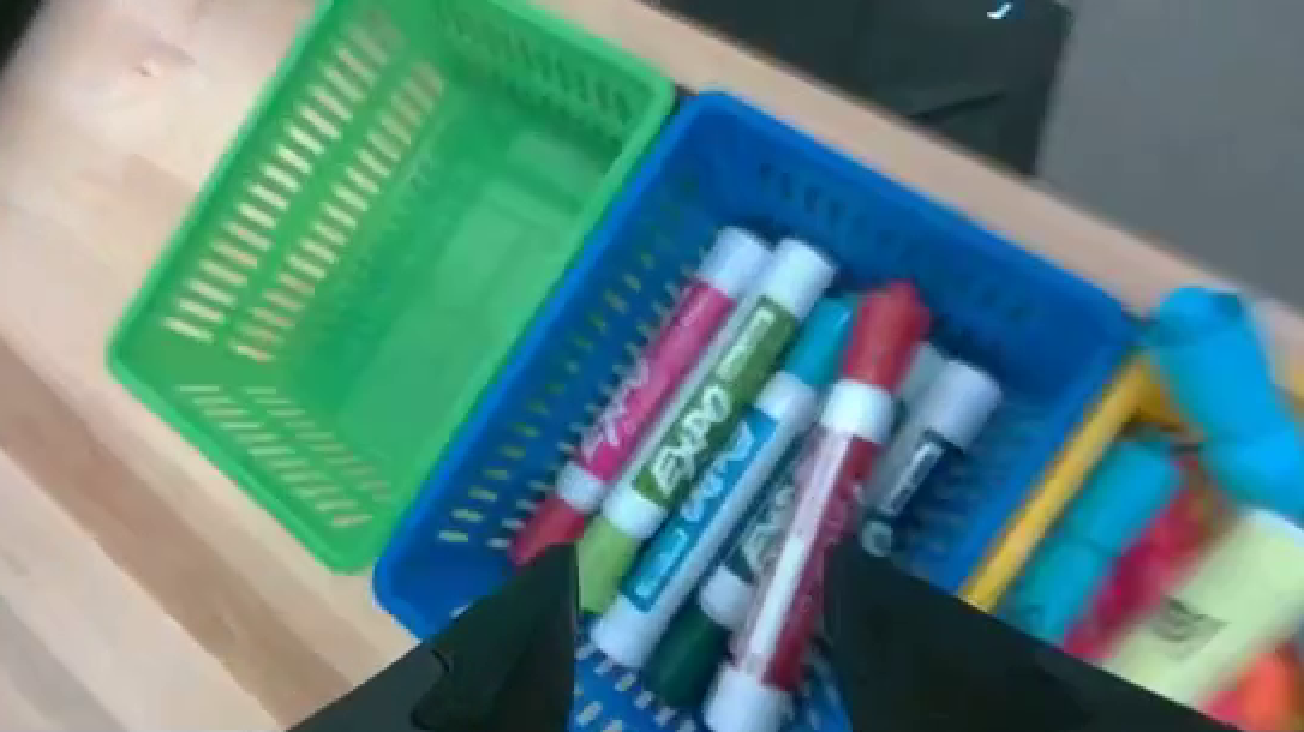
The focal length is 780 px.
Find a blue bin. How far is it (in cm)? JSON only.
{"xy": [736, 169], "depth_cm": 20.4}
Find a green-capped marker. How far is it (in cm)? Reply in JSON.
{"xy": [652, 490], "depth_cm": 21.4}
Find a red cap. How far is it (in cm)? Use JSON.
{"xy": [892, 327], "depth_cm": 19.2}
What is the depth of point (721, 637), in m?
0.213
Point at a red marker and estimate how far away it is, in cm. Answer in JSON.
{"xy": [757, 675], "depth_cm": 18.7}
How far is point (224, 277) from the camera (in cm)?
24.4
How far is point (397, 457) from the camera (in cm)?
25.9
